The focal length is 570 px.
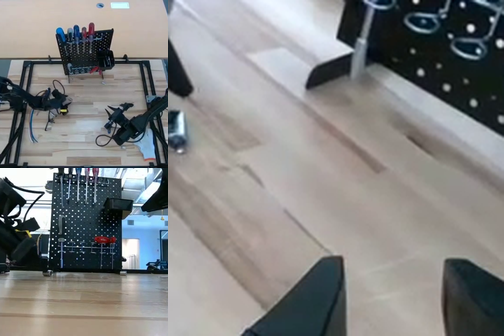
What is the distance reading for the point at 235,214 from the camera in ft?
1.107

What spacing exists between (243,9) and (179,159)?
0.250 meters

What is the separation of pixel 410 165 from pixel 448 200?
0.041m

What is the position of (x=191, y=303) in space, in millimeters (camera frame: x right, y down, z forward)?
(-71, 67, 281)

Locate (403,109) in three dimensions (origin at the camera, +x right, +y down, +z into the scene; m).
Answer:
(0.057, -0.049, 0.483)

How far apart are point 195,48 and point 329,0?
0.208m

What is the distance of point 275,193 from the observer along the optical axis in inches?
14.18

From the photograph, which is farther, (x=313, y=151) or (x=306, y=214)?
(x=313, y=151)

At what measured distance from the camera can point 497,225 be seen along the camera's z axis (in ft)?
1.267

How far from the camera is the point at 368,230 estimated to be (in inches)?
13.87

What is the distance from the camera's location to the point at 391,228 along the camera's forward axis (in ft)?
1.176

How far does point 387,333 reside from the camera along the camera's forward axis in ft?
0.959

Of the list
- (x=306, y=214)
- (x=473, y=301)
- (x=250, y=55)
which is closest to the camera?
(x=473, y=301)

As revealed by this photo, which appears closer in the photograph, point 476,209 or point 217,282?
point 217,282

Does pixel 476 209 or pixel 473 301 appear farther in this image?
pixel 476 209

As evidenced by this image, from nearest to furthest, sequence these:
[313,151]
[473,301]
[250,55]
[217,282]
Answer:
[473,301] < [217,282] < [313,151] < [250,55]

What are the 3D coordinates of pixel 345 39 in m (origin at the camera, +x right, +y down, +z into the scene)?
(0.009, -0.112, 0.499)

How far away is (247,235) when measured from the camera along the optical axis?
32.5 cm

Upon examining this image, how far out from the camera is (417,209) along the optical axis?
14.92 inches

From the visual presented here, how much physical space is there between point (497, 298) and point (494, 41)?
357 millimetres

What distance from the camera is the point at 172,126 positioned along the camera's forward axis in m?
0.382

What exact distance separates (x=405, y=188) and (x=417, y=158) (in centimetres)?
4.0

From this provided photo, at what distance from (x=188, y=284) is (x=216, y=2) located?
1.167 ft
